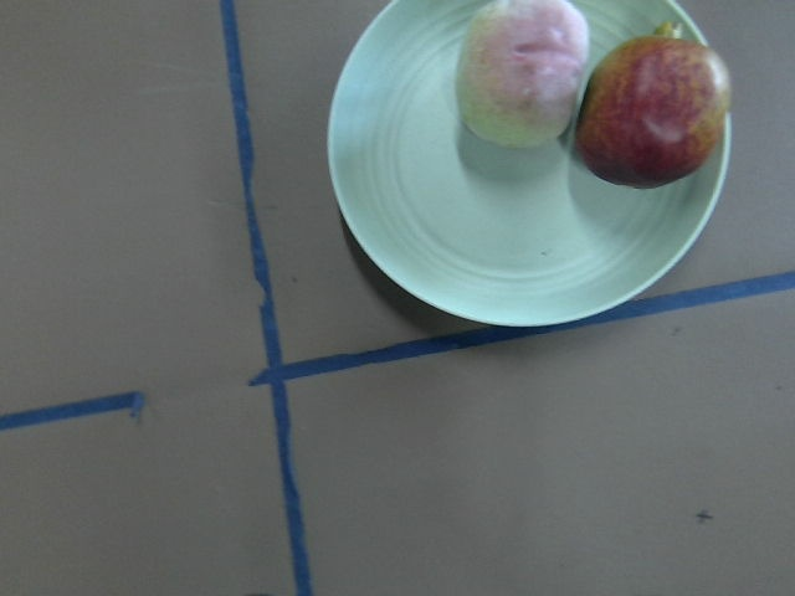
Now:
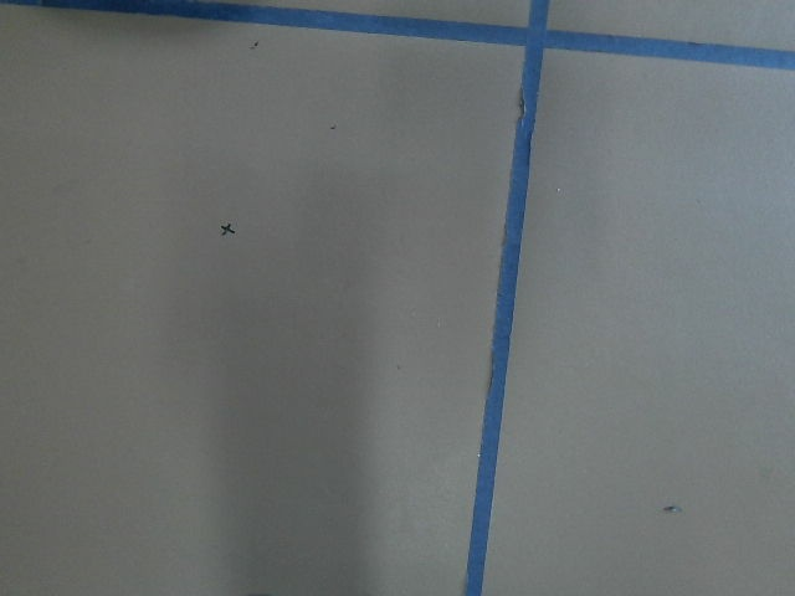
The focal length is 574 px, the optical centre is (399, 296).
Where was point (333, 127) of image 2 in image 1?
[775, 386]
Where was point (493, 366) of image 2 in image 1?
out of view
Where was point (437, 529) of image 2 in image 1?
out of view
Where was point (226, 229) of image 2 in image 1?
[704, 514]
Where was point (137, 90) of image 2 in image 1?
[571, 402]
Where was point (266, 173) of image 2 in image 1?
[723, 448]
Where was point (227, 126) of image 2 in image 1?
[670, 413]
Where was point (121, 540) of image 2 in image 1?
out of view
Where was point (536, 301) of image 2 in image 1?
out of view
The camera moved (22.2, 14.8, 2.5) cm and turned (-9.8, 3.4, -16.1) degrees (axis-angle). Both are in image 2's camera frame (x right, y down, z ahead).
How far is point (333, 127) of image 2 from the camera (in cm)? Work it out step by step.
Match in image 1: (775, 386)
Lens distortion: small
With the camera's turn undone = (775, 386) rotated by (9.8, -3.4, 16.1) degrees = (696, 377)
Disparity in x = 696 − 333 = 363 px
Pixels from centre = 696 − 399 = 297 px
Depth = (focal length × move right − pixels from centre × move ahead) / disparity = (574 × 22.2 − 297 × 2.5) / 363 = (12742.8 − 742.5) / 363 = 12000.3 / 363 = 33.1 cm
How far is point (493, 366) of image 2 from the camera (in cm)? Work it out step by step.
Match in image 1: out of view, so can't triangulate
Depth ≈ 33.4 cm
